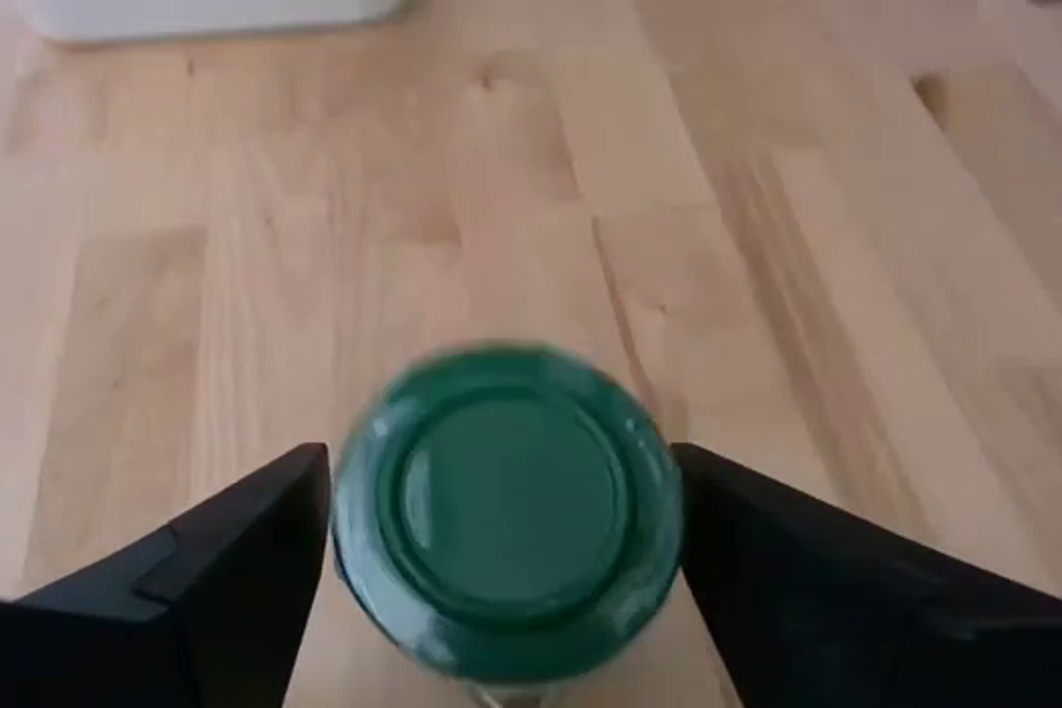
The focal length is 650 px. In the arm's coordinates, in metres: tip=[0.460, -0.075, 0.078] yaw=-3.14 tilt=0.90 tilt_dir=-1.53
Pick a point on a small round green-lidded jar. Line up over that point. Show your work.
Small round green-lidded jar: pixel (507, 521)
Where the gripper would land: (496, 482)
Gap right in the picture ≈ 0.000 m
Gap up in the picture ≈ -0.014 m
Picture right, in the arm's axes = (cos(yaw), sin(yaw)) = (cos(-3.14), sin(-3.14)) = (-1.000, -0.002)
Picture up, in the arm's axes = (-sin(yaw), cos(yaw)) = (0.002, -1.000)
Move = gap right * picture right + gap up * picture up = 0.000 * (-1.000, -0.002) + (-0.014) * (0.002, -1.000) = (0.000, 0.014) m
Target = tip + move = (0.460, -0.075) + (0.000, 0.014) = (0.460, -0.061) m
Length of the move = sqrt(0.000^2 + 0.014^2) = 0.014 m
Lined up to begin with (within 0.02 m)? 0.014 < 0.02, so yes
